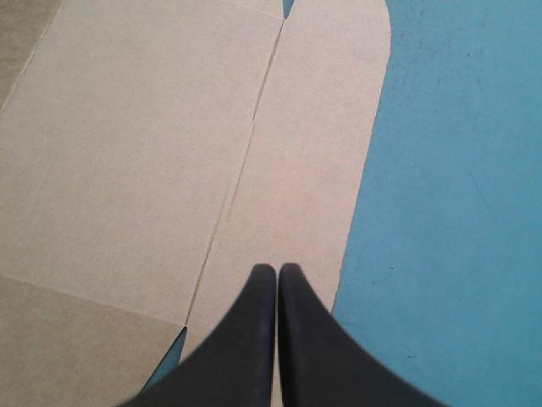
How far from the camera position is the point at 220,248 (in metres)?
0.318

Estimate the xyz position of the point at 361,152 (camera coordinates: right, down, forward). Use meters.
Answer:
(0.077, -0.027, 0.355)

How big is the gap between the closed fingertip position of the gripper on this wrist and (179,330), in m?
0.200

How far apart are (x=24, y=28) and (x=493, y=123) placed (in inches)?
16.22

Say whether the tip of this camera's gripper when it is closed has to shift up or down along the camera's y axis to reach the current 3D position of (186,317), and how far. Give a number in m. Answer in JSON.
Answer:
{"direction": "down", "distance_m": 0.064}

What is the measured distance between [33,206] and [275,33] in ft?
0.808

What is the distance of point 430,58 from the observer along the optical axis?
1.283ft

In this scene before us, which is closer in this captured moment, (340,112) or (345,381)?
(345,381)

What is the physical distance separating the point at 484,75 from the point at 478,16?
0.066 m

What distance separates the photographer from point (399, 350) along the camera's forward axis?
0.312 metres

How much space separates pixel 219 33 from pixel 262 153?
4.73 inches

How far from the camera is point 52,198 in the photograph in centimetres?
31.4

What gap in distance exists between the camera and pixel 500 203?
1.166 feet

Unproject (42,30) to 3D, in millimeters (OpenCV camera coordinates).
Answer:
(-190, -128, 354)

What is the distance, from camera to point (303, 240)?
327mm

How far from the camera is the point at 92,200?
317mm

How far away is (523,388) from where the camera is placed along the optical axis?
31.4 centimetres

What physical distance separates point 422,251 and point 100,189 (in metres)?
0.256

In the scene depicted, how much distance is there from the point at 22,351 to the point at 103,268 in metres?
0.072

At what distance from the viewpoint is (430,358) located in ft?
1.026

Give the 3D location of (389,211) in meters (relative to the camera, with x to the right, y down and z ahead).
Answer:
(0.097, 0.023, 0.343)

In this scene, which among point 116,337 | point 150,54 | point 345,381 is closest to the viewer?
point 345,381

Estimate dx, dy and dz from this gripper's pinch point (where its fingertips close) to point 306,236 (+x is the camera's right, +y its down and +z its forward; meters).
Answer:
(0.028, 0.009, 0.206)

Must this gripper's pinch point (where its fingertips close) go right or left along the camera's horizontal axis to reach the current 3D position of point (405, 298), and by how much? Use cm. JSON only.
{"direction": "right", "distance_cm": 10.2}

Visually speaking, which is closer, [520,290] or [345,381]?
[345,381]

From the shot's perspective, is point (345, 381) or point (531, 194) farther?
point (531, 194)

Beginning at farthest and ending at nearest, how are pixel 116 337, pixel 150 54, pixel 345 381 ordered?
1. pixel 150 54
2. pixel 116 337
3. pixel 345 381
